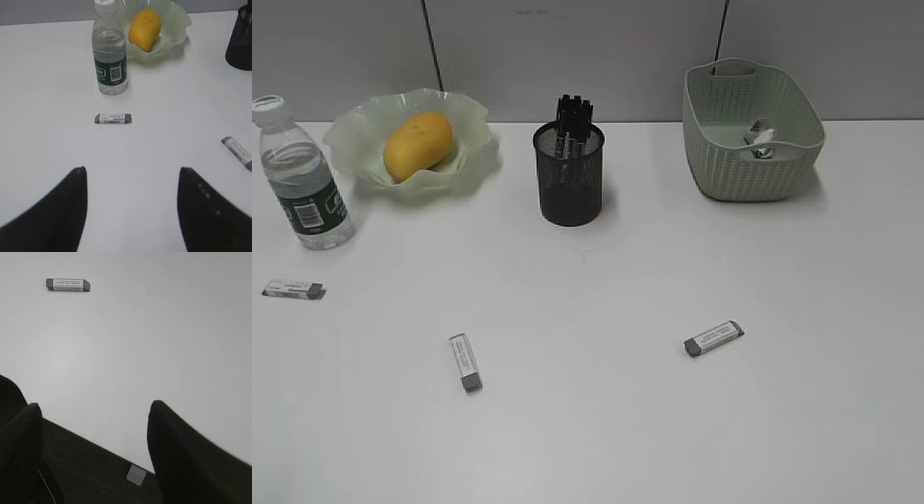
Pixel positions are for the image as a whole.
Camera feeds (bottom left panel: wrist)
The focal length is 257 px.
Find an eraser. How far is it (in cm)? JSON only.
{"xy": [68, 284], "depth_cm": 37.5}
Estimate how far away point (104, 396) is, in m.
0.327
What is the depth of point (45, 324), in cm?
36.0
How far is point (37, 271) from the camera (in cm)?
39.3
